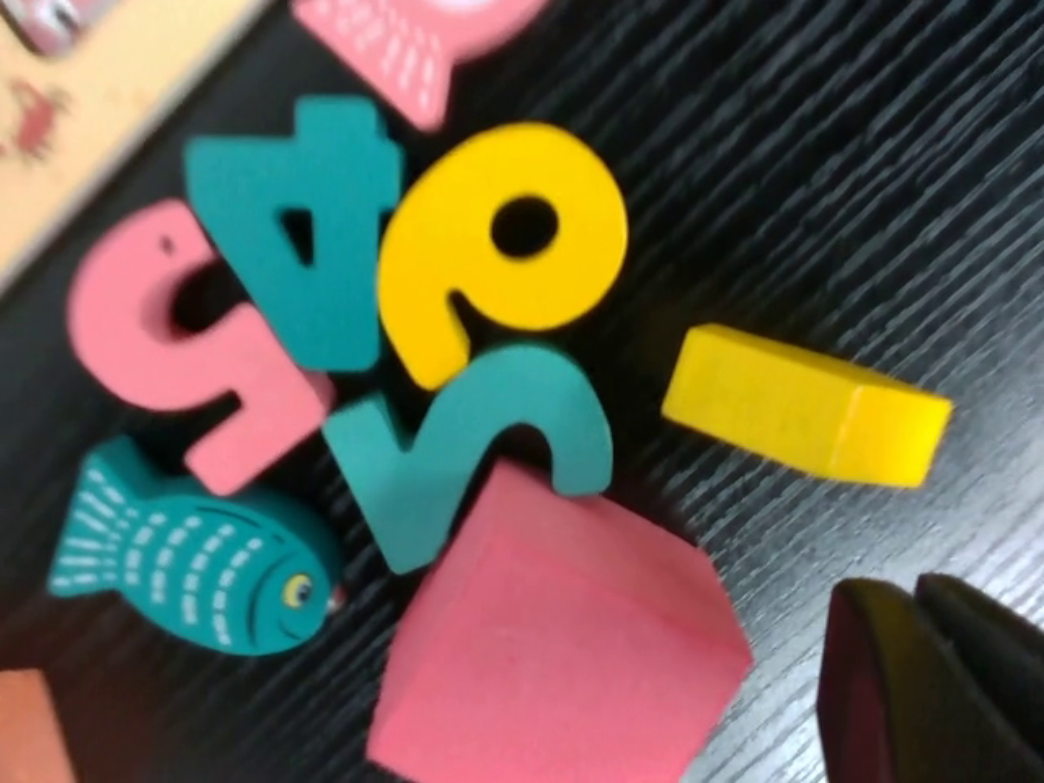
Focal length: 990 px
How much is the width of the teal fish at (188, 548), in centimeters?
2.1
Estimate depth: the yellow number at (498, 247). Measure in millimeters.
141
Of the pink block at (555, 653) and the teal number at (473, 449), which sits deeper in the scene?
teal number
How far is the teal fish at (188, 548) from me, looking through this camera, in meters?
0.140
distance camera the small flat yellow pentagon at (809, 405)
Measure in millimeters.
119
